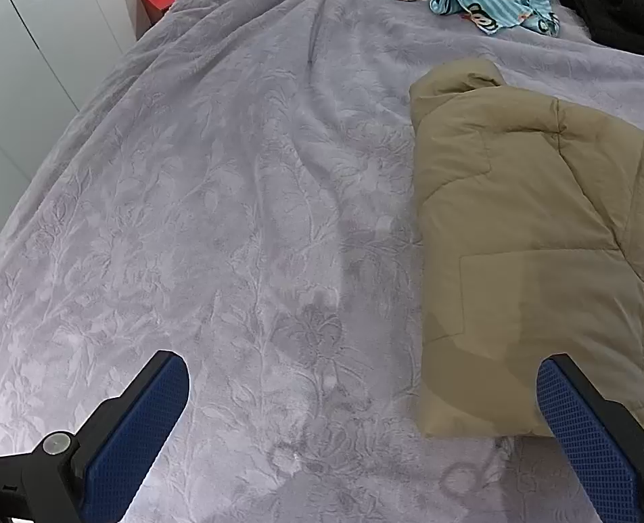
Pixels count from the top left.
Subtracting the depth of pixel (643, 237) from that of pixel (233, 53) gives thirty-four centimetres.
